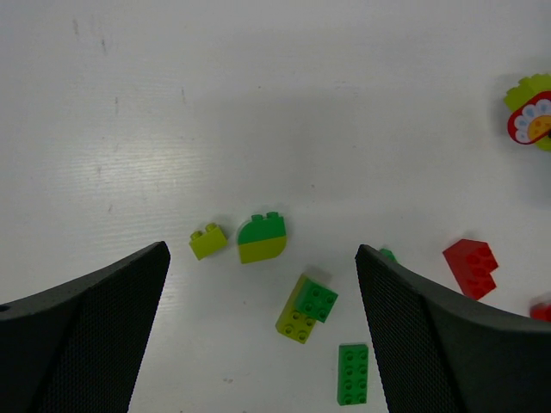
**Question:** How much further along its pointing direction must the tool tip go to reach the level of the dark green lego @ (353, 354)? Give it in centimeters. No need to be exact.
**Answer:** 3

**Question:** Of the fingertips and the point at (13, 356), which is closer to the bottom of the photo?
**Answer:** the point at (13, 356)

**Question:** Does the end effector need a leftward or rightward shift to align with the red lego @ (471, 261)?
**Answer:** right

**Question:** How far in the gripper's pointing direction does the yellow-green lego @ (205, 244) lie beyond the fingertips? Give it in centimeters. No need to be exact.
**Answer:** 9

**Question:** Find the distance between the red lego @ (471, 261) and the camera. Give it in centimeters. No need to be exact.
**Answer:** 36

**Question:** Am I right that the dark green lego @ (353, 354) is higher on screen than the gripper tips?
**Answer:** no

